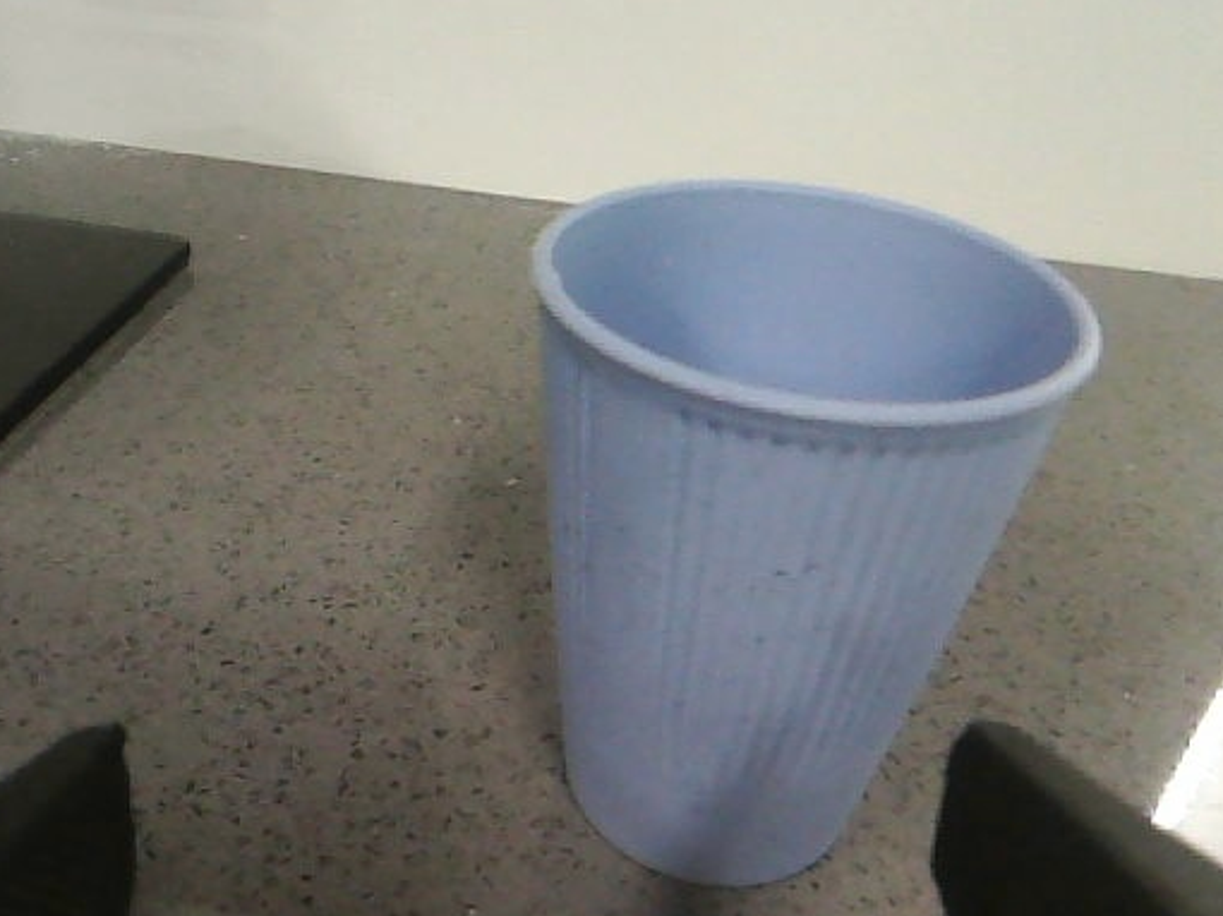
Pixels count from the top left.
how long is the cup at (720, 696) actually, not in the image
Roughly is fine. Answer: 5 in
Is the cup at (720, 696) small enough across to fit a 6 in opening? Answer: yep
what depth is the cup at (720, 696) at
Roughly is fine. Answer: 7 in
